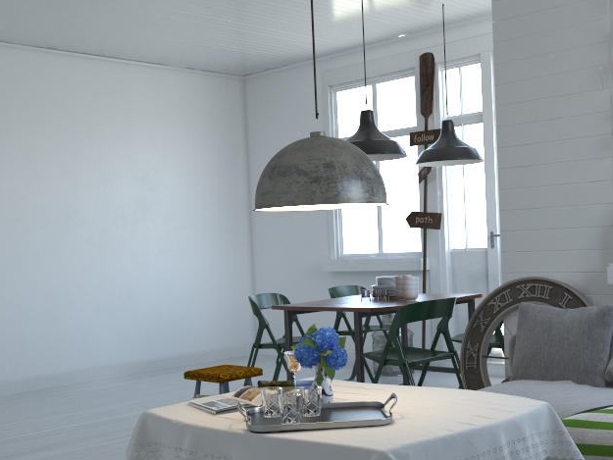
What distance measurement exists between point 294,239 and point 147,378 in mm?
2580

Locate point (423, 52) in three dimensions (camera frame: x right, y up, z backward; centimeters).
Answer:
(126, 192, -953)

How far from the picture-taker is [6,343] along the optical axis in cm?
902

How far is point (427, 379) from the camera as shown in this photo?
881 centimetres

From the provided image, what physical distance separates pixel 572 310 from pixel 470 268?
12.9 feet

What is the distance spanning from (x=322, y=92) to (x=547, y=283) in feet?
17.5

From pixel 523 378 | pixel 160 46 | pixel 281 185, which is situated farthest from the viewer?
pixel 160 46

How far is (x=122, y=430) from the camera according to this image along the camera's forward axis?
6.93 metres

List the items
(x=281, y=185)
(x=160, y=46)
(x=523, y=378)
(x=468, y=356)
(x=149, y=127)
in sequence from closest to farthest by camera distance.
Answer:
1. (x=281, y=185)
2. (x=523, y=378)
3. (x=468, y=356)
4. (x=160, y=46)
5. (x=149, y=127)

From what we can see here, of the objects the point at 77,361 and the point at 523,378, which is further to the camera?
the point at 77,361

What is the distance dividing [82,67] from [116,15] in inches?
66.4

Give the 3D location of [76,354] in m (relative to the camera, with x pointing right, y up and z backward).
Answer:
(-2.56, -1.38, -9.60)

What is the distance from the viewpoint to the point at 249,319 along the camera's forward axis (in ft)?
37.7

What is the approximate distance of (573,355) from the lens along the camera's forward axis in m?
5.10

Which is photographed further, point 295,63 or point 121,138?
point 295,63

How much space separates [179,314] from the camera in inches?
420

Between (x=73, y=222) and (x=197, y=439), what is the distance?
259 inches

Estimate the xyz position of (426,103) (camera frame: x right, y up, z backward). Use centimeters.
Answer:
(129, 136, -943)

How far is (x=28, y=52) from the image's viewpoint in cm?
939

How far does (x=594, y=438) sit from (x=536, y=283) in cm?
185

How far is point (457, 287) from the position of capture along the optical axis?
30.6 feet

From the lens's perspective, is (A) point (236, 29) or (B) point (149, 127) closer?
(A) point (236, 29)

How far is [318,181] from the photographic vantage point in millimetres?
3551
